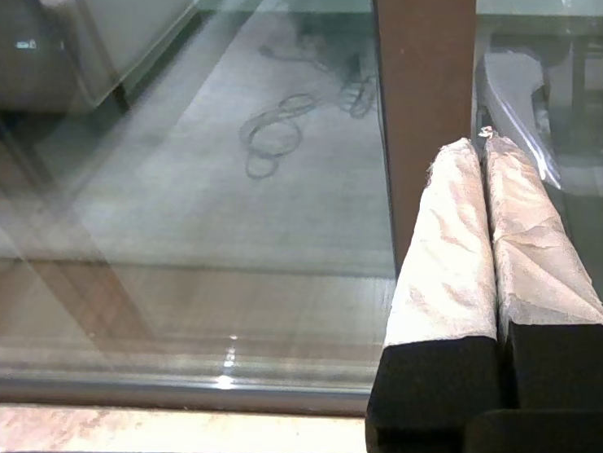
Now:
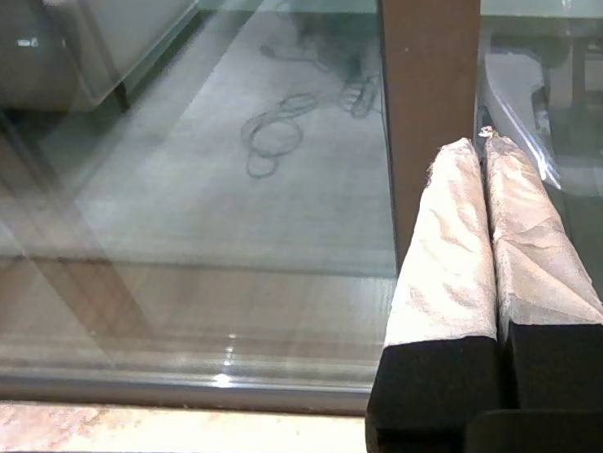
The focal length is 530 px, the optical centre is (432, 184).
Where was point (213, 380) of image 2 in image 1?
[214, 381]
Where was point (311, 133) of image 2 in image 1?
[310, 133]
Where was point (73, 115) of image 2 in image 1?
[72, 117]
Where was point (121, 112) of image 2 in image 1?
[120, 114]
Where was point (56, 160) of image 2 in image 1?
[53, 162]
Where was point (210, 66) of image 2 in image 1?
[208, 67]
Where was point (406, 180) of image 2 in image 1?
[405, 180]
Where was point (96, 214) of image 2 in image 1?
[94, 216]
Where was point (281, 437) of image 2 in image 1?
[282, 438]
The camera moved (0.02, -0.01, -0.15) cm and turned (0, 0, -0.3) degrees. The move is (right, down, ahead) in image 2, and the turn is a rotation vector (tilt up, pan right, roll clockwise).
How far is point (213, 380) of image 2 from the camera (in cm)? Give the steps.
Same point in image 1: (214, 381)
Lens distortion: small
Corrected for the turn = (214, 381) rotated by (0, 0, 0.3) degrees = (213, 380)
Disparity in x = 213 - 213 = 0 px, too small to triangulate
Estimated depth ~ 92.2 cm
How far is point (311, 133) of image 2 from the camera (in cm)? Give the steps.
Same point in image 1: (310, 133)
Lens distortion: small
Corrected for the turn = (310, 133) rotated by (0, 0, 0.3) degrees = (310, 132)
Disparity in x = 310 - 311 = -1 px, too small to triangulate
Estimated depth ~ 57.0 cm
